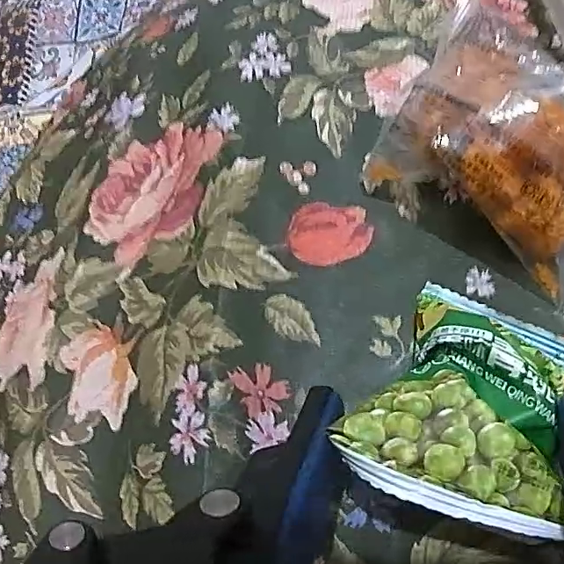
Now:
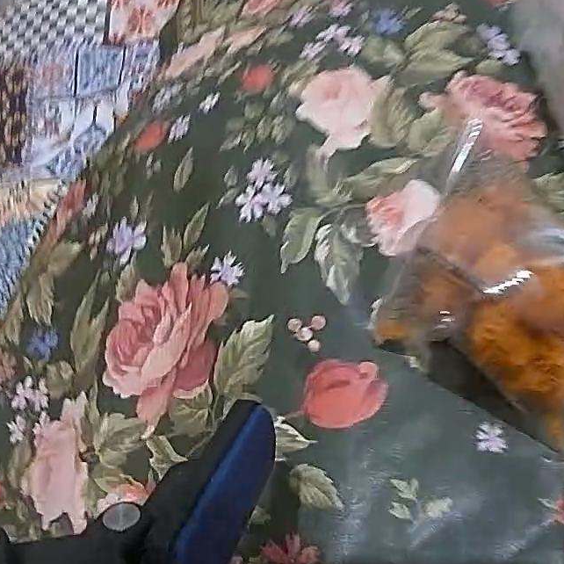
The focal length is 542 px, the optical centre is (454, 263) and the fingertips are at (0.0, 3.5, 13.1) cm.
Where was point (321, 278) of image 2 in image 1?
[316, 132]
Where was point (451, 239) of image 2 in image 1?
[447, 73]
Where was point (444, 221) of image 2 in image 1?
[441, 63]
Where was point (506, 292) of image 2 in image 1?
[500, 118]
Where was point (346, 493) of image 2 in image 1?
[325, 329]
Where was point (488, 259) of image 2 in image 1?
[482, 86]
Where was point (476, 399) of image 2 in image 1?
[466, 248]
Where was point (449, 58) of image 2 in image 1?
out of view
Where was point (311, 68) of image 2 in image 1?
out of view
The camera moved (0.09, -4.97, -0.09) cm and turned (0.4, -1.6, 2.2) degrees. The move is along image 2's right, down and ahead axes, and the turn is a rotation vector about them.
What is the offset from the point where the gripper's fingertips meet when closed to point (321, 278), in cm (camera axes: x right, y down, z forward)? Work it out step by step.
In image 1: (316, 132)
Lens distortion: small
Without the rotation = (316, 132) rotated by (-0.4, 1.6, -2.2) degrees = (327, 142)
Parallax in y = 142 - 278 = -136 px
Pixels from centre = 142 - 263 = -121 px
Depth = (focal length × move down - pixels from centre × move ahead) / parallax = (542 × (-4.97) - (-121) × (-0.09)) / (-136) = (-2693.74 - 10.89) / (-136) = -2704.63 / (-136) = 19.9 cm
Right of the camera = (x - centre x) × depth / focal length = (321 - 454) × 19.9 / 542 = -4.9 cm
Down from the camera = (y - centre y) × depth / focal length = (278 - 263) × 19.9 / 542 = 0.6 cm
Offset = (right, down, depth) - fingertips = (-4.9, 0.6, 19.9) - (0.0, 3.5, 13.1) = (-4.9, -2.9, 6.8) cm
Between the fingers? no
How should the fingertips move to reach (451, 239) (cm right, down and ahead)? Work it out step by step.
In image 1: (447, 73)
Lens distortion: small
Without the rotation = (447, 73) rotated by (-0.4, 1.6, -2.2) degrees = (455, 77)
Parallax in y = 77 - 239 = -162 px
Pixels from centre = 77 - 263 = -186 px
Depth = (focal length × move down - pixels from centre × move ahead) / parallax = (542 × (-4.97) - (-186) × (-0.09)) / (-162) = (-2693.74 - 16.74) / (-162) = -2710.48 / (-162) = 16.7 cm
Right of the camera = (x - centre x) × depth / focal length = (451 - 454) × 16.7 / 542 = -0.1 cm
Down from the camera = (y - centre y) × depth / focal length = (239 - 263) × 16.7 / 542 = -0.7 cm
Offset = (right, down, depth) - fingertips = (-0.1, -0.7, 16.7) - (0.0, 3.5, 13.1) = (-0.1, -4.2, 3.6) cm
Between the fingers? no
